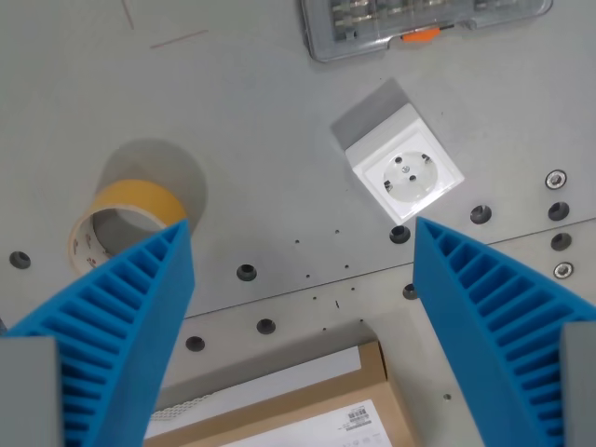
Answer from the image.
Would the white socket turn out too wide for fingers spreading to 3 centimetres?
[A] No [B] Yes
Answer: B
The brown cardboard box at pixel (365, 384) remains still. In the picture, must the white socket travel down or up to get to it?
[A] up [B] down
Answer: B
which direction does the white socket have to move sideways to be centered in the pic?
[A] right [B] left
Answer: B
